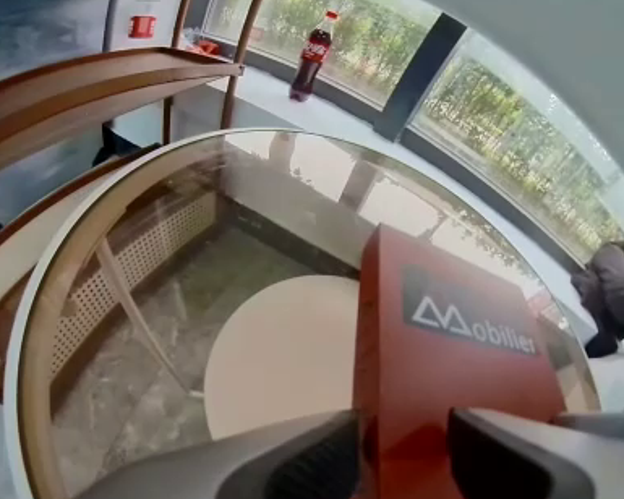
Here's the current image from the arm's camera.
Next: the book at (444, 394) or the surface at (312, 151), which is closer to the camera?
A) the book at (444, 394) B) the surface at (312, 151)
A
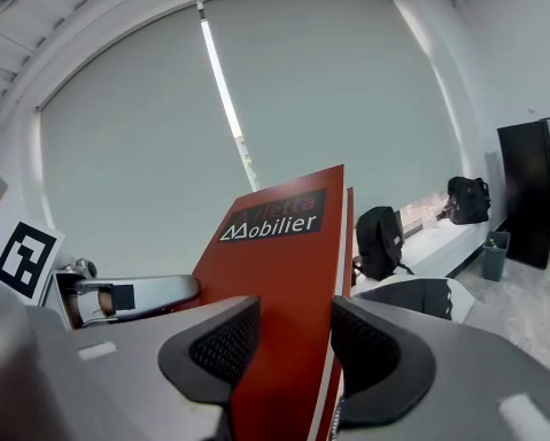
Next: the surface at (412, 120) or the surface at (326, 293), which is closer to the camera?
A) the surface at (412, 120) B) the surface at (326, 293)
B
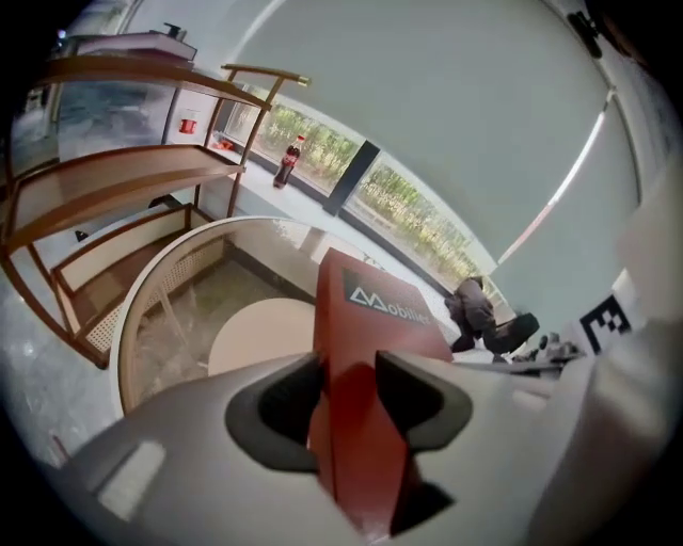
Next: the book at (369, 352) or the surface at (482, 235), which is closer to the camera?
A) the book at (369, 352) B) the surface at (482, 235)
A
